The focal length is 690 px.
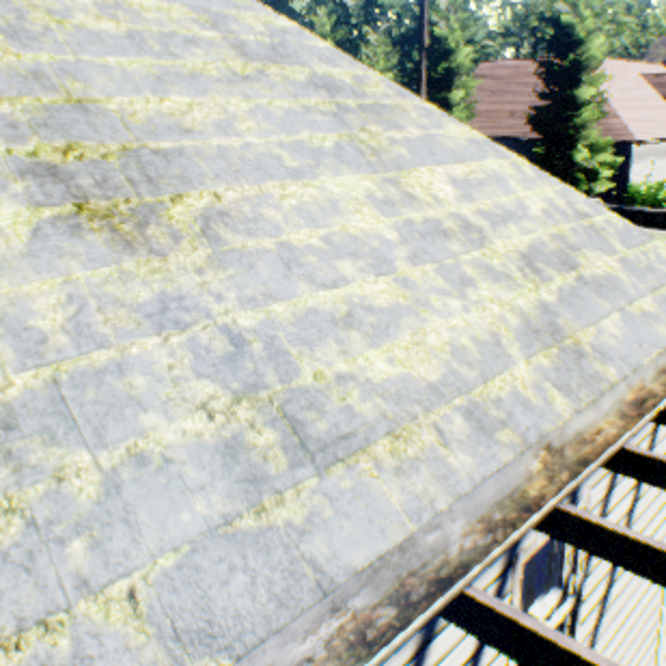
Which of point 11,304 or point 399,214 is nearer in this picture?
point 11,304

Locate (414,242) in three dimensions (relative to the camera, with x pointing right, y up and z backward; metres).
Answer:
(0.45, 0.53, -3.92)

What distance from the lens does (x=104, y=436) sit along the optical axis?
7.20 ft

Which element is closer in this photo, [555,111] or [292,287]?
[292,287]

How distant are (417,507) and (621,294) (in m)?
2.83

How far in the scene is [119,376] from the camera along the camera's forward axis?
2355mm

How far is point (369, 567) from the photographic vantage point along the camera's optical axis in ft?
8.62

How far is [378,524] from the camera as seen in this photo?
2582 millimetres

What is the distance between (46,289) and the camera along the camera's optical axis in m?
2.40

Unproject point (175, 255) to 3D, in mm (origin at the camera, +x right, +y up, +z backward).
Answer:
(-670, 338, -2852)

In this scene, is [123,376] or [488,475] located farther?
[488,475]

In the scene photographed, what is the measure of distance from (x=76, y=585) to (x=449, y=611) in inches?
59.4

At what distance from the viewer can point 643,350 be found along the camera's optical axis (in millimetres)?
4488

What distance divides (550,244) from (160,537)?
3.56 meters

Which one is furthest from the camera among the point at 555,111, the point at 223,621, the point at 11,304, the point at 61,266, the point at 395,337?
the point at 555,111

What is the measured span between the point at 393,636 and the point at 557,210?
3.69 metres

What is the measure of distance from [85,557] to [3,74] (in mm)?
2262

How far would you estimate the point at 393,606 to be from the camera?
260 centimetres

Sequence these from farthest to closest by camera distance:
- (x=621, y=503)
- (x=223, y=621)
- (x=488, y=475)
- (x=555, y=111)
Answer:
1. (x=555, y=111)
2. (x=621, y=503)
3. (x=488, y=475)
4. (x=223, y=621)

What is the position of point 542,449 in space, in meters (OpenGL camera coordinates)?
(0.99, -0.52, -3.60)

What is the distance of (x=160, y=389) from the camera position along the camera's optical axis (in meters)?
2.42

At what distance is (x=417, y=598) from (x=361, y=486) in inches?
16.4

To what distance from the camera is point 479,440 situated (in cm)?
315
